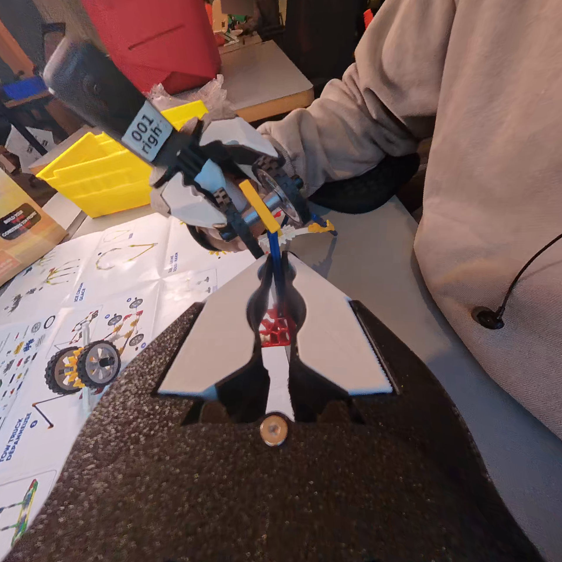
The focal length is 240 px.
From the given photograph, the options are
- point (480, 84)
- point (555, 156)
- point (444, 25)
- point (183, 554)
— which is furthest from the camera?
point (444, 25)

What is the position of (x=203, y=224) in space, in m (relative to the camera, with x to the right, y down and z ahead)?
(-0.048, -0.035, 0.146)

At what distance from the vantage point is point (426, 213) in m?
0.238

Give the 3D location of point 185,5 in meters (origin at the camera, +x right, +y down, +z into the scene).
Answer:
(-0.275, -0.798, 0.684)

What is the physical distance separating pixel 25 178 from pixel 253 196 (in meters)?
3.541

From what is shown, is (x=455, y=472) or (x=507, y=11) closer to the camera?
(x=455, y=472)

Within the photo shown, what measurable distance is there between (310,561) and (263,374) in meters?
0.183

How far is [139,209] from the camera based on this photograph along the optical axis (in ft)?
1.571

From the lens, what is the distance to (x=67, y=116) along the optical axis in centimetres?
248.7

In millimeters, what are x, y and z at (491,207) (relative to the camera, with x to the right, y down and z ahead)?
(149, -52, 168)

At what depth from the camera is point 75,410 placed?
23.2 cm

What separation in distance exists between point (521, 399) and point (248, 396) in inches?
7.56

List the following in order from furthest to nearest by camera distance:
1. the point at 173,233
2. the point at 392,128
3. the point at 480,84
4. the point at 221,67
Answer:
the point at 221,67 → the point at 173,233 → the point at 392,128 → the point at 480,84

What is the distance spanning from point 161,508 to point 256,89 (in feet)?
2.684

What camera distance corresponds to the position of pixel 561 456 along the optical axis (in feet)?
0.481

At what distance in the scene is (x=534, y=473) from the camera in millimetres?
144

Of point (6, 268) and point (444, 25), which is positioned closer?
point (444, 25)

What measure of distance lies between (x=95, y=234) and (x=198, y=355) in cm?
51.1

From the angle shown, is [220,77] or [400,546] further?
[220,77]

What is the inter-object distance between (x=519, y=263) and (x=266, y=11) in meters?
3.972

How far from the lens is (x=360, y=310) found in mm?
92

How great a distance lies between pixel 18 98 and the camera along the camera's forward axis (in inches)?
83.73

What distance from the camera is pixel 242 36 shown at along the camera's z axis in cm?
263.2
